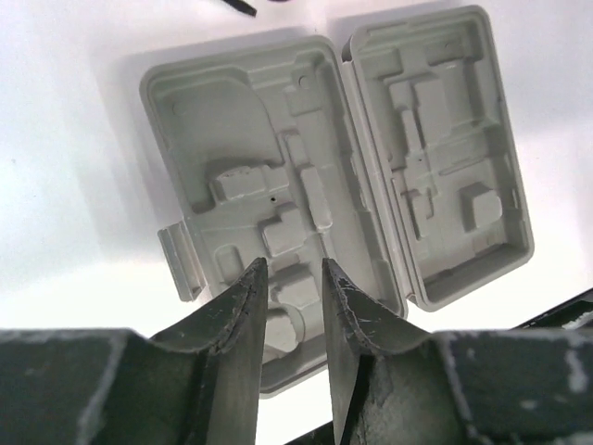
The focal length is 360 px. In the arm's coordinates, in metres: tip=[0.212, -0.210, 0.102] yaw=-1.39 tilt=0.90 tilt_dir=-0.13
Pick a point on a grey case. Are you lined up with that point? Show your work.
Grey case: at (369, 158)
Going straight down, the gripper lands at: (250, 249)
Offset right in the picture ≈ 0.077 m
Offset up in the picture ≈ 0.058 m
Picture right, in the arm's axes = (cos(yaw), sin(yaw)) = (cos(-1.39), sin(-1.39)) = (0.180, -0.984)
Picture up, in the arm's axes = (-sin(yaw), cos(yaw)) = (0.984, 0.180)
Move = offset right · picture right + offset up · picture up = 0.077 · (0.180, -0.984) + 0.058 · (0.984, 0.180) = (0.071, -0.065) m
Goal = tip + move = (0.212, -0.210) + (0.071, -0.065) = (0.283, -0.275) m
Length of the move = √(0.071² + (-0.065)²) = 0.096 m
Lined up (within 0.02 m)? 0.096 ≥ 0.02, so no
